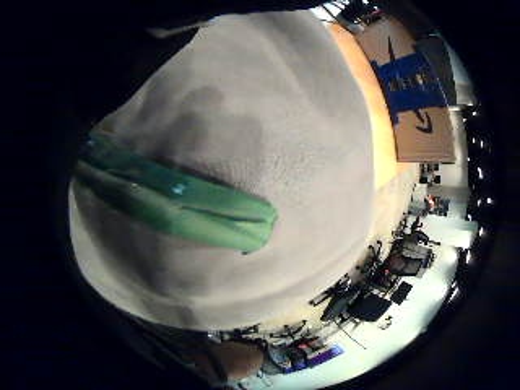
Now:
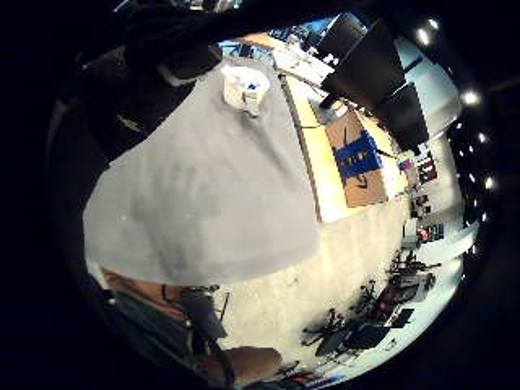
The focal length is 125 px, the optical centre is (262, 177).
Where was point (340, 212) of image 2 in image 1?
[390, 167]
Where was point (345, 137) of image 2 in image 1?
[390, 47]
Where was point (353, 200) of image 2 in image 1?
[406, 151]
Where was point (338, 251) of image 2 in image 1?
hidden
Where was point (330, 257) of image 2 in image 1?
hidden
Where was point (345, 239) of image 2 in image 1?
hidden
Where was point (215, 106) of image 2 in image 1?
out of view
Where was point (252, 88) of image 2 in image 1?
out of view
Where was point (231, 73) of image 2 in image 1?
out of view
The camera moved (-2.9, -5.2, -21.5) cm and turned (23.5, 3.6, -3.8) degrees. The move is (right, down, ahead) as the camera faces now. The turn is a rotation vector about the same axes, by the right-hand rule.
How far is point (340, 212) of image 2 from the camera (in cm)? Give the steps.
In image 1: (390, 167)
Lens distortion: too large to triangulate
Depth ≈ 41.3 cm
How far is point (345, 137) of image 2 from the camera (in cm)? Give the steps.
In image 1: (390, 47)
Lens distortion: too large to triangulate
Depth ≈ 42.4 cm
